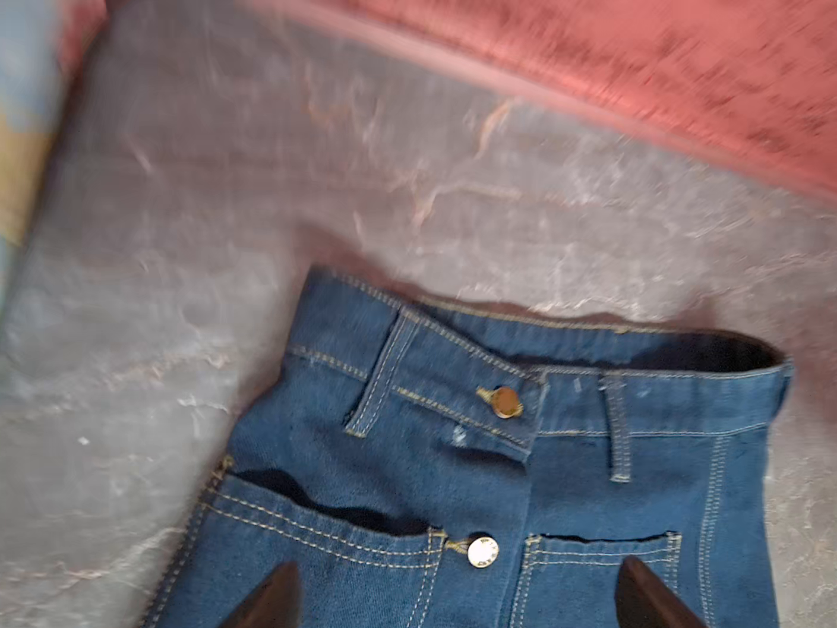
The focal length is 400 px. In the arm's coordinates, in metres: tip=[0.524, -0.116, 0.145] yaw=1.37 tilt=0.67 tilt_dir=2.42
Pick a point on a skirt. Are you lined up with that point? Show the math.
Skirt: pixel (510, 480)
Going straight down, the gripper lands at: (374, 482)
Error right in the picture ~ 0.077 m
Error up in the picture ~ -0.004 m
Picture right, in the arm's axes = (cos(yaw), sin(yaw)) = (cos(1.37), sin(1.37)) = (0.199, 0.980)
Picture up, in the arm's axes = (-sin(yaw), cos(yaw)) = (-0.980, 0.199)
Move = error right * picture right + error up * picture up = 0.077 * (0.199, 0.980) + (-0.004) * (-0.980, 0.199) = (0.019, 0.075) m
Target = tip + move = (0.524, -0.116) + (0.019, 0.075) = (0.543, -0.041) m
Length of the move = sqrt(0.019**2 + 0.075**2) = 0.077 m
Lined up (within 0.02 m)? 0.077 >= 0.02, so no
